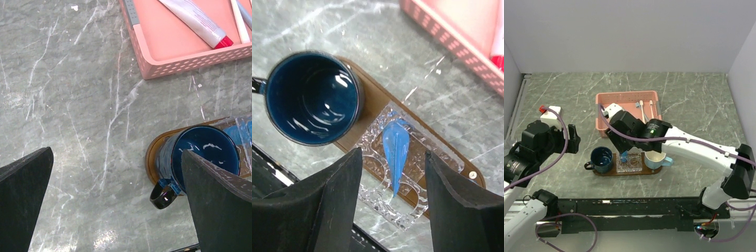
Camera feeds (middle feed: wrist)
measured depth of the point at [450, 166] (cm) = 22.4
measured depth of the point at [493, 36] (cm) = 30.1
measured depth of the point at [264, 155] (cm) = 35.1
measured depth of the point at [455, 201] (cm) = 6.5
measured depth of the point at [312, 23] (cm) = 31.8
